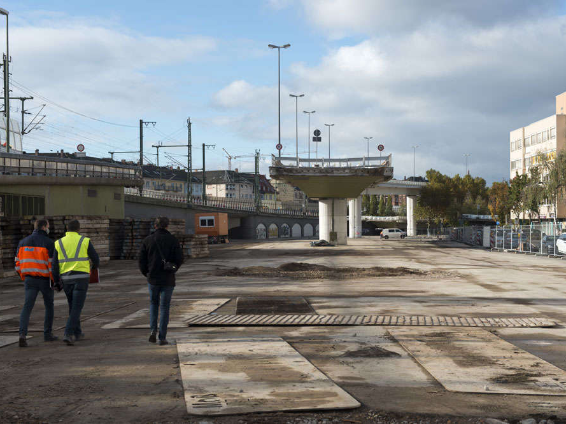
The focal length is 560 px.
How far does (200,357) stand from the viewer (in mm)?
6901

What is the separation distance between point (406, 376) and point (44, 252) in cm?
560

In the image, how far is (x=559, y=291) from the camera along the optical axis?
49.9 feet

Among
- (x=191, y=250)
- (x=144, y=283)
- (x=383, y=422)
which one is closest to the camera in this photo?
(x=383, y=422)

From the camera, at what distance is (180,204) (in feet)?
250

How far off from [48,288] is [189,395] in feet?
14.0

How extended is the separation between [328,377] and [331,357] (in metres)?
0.99

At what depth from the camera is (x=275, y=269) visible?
75.9 feet

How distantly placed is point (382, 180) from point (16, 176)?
113 feet

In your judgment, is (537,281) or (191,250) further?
(191,250)

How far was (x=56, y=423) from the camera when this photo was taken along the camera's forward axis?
4.59m

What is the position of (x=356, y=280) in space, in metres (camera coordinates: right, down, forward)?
(2.46, 2.29, 18.94)

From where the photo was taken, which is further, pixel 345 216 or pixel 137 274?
pixel 345 216

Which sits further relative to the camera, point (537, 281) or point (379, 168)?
point (379, 168)

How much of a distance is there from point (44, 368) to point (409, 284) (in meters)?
12.6

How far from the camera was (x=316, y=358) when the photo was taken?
271 inches

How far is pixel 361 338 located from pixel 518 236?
34.5m

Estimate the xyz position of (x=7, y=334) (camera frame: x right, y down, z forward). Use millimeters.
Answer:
(-4450, 1988, 9029)

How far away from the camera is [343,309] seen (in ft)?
37.3

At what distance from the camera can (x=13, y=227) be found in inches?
899

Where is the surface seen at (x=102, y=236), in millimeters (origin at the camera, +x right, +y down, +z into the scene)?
(-8728, 1203, 27091)

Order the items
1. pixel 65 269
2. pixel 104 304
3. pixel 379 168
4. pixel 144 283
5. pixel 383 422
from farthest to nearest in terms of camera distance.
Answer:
pixel 379 168 → pixel 144 283 → pixel 104 304 → pixel 65 269 → pixel 383 422

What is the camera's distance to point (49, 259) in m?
8.52
